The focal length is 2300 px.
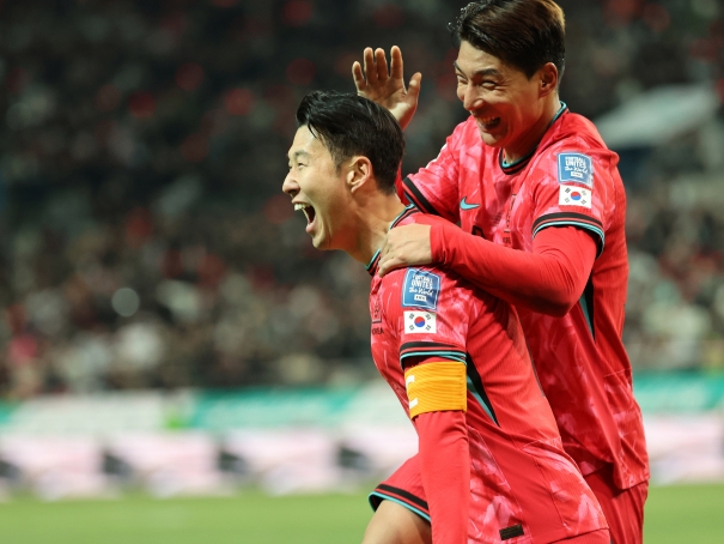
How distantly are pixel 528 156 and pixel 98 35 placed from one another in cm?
3052

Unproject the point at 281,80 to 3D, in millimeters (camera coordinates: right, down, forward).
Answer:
(-1240, -2953, 35657)

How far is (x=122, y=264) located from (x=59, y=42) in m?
7.43

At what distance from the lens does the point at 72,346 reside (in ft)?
90.0

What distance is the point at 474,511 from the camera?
6.20 metres

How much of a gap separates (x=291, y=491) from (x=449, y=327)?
746 inches

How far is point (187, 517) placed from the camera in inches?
870

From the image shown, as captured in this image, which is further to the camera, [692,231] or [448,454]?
[692,231]

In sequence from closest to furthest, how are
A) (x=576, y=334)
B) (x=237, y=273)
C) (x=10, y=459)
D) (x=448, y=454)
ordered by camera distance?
1. (x=448, y=454)
2. (x=576, y=334)
3. (x=10, y=459)
4. (x=237, y=273)

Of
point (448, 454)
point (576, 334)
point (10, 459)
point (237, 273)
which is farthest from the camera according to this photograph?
point (237, 273)

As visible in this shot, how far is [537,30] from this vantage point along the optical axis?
22.8 feet

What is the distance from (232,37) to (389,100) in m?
28.5

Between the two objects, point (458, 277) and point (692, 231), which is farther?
point (692, 231)

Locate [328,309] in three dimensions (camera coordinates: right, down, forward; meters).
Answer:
(-0.39, 0.44, 27.14)

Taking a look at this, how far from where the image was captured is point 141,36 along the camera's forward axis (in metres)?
37.2

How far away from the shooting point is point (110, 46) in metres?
37.0

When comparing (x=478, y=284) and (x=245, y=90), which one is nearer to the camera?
(x=478, y=284)

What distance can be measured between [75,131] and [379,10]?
5083 mm

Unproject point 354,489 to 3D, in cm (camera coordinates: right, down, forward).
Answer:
(-8, 231, 2450)

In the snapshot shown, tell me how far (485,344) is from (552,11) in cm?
138

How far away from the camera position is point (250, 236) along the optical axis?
3119 cm

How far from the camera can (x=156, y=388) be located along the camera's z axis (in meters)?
24.7

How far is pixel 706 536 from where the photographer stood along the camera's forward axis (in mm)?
17748
